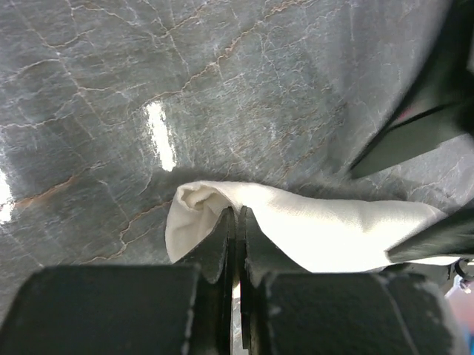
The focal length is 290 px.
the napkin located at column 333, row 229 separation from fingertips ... 0.078 m
